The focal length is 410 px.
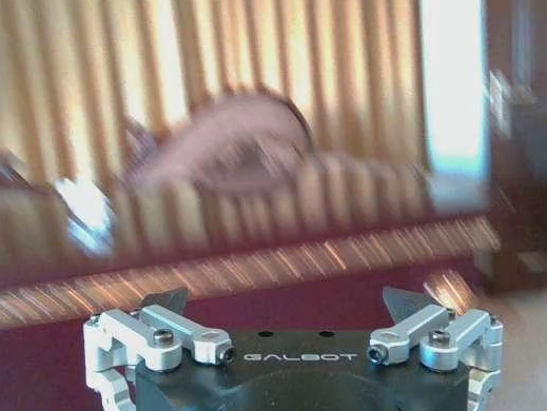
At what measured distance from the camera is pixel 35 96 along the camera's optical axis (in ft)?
7.248

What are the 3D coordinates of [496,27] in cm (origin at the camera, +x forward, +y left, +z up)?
(169.7, -92.4, 73.6)

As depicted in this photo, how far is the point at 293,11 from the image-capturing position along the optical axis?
8.031 feet

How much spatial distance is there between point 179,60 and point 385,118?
1329mm

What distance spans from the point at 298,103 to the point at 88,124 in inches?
48.63

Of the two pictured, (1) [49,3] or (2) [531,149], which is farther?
(1) [49,3]

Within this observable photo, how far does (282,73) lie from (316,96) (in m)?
0.253

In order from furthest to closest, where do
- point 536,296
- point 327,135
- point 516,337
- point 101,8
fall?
1. point 327,135
2. point 101,8
3. point 536,296
4. point 516,337

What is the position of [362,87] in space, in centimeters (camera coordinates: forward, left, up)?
(260.2, -55.9, 74.4)

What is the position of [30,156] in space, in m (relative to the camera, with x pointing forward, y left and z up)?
(2.254, 1.354, 0.274)

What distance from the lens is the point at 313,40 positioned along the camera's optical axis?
8.199ft

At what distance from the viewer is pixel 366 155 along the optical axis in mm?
2630

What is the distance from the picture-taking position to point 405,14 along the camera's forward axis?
2576mm

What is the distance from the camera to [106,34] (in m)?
2.230

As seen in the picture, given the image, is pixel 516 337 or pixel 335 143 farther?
pixel 335 143

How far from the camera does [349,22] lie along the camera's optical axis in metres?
2.524

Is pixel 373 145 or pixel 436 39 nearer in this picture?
pixel 436 39

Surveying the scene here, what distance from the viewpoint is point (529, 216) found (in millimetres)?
1847

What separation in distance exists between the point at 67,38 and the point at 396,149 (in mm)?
2067

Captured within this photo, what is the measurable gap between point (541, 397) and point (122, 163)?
216.6cm

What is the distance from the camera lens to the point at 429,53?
216.1 centimetres

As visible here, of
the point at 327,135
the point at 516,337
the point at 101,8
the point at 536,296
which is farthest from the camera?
the point at 327,135

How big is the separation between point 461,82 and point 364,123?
774 mm
